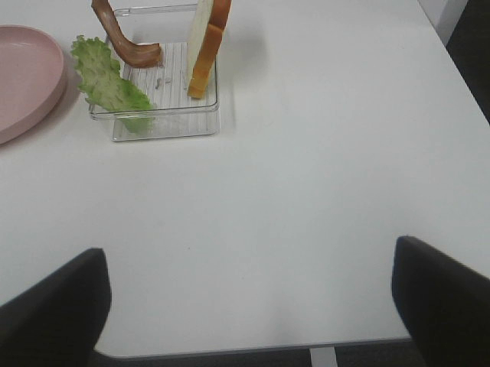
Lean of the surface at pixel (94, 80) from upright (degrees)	22
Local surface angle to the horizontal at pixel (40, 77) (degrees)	8
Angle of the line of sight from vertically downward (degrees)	33
